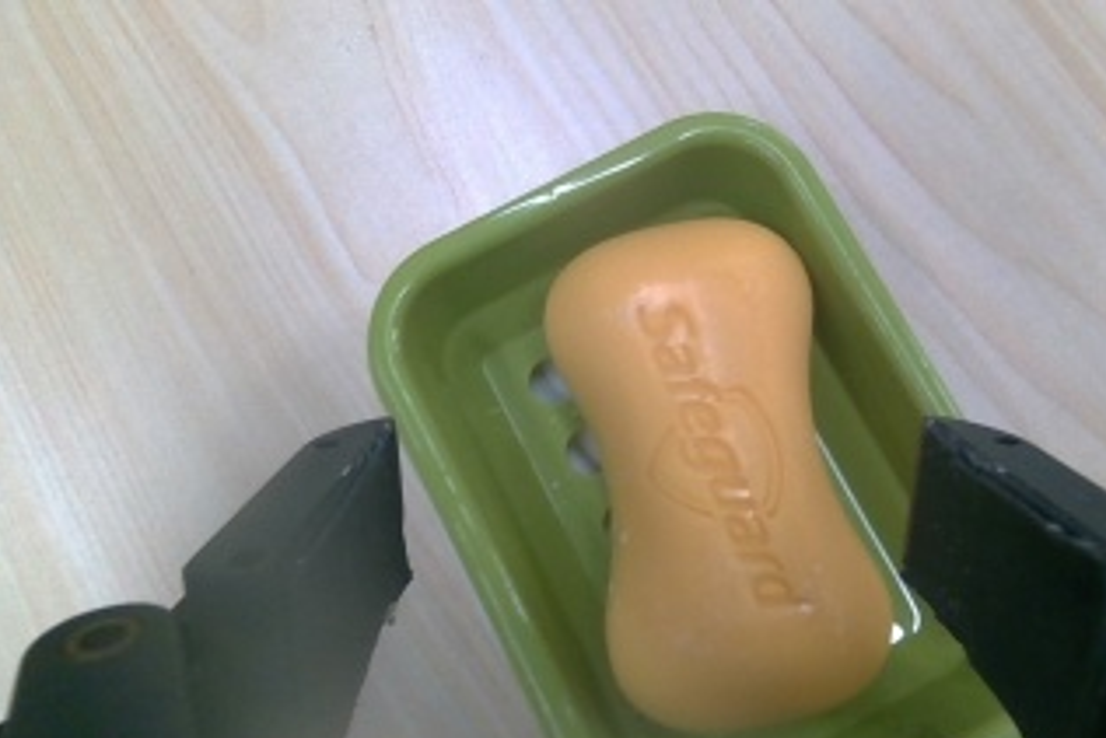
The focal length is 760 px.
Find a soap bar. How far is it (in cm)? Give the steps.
Position in the image: (715, 473)
Opposite edges: (670, 226), (769, 723)
Size in pixels = sqrt((769 - 670)**2 + (723 - 226)**2) = 507 px
Actual size ~ 8.9 cm
Distance from the camera = focal length * actual size / size in pixels = 760 * 8.9 / 507 = 13.3 cm
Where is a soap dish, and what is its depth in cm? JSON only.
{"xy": [523, 515], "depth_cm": 15.7}
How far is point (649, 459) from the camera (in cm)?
13.3
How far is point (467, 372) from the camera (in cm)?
16.3
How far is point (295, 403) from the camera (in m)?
0.177
